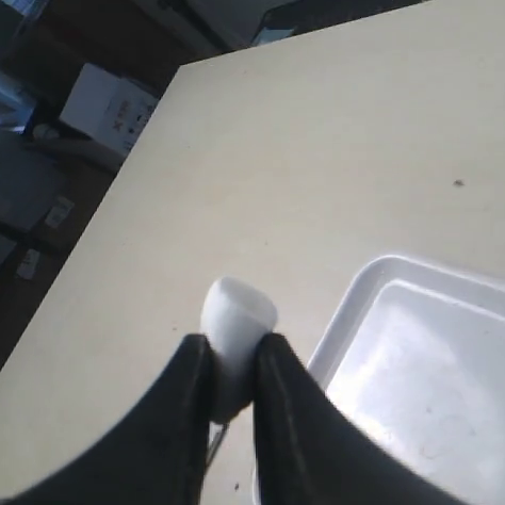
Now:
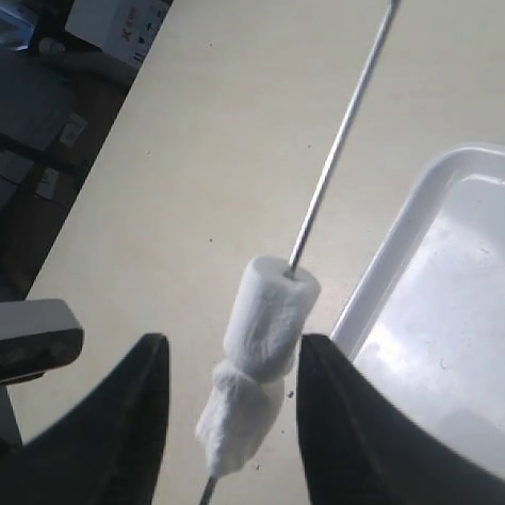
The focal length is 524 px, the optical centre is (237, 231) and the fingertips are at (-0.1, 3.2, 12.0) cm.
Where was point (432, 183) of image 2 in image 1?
[363, 286]
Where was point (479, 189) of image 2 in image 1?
[400, 293]
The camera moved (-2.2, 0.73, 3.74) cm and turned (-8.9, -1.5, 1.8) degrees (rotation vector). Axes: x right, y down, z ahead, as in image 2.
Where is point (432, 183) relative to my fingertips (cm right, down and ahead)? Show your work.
In image 1: (363, 286)
Lens distortion: small
Without the rotation = (363, 286) rotated by (8.9, 1.5, -1.8) degrees = (378, 200)
Disparity in x = 378 - 432 = -54 px
Pixels from centre = 378 - 237 = 141 px
Depth = (focal length * move right - pixels from centre * move ahead) / disparity = (524 * (-2.2) - 141 * 3.74) / (-54) = (-1152.8 - 527.34) / (-54) = -1680.14 / (-54) = 31.1 cm
Right of the camera = (x - centre x) * depth / focal length = (432 - 237) * 31.1 / 524 = 11.6 cm
Down from the camera = (y - centre y) * depth / focal length = (183 - 231) * 31.1 / 524 = -2.8 cm
From the fingertips = (right, down, depth) - fingertips = (11.6, -2.8, 31.1) - (-0.1, 3.2, 12.0) = (11.7, -6.0, 19.1) cm
Between the fingers? no
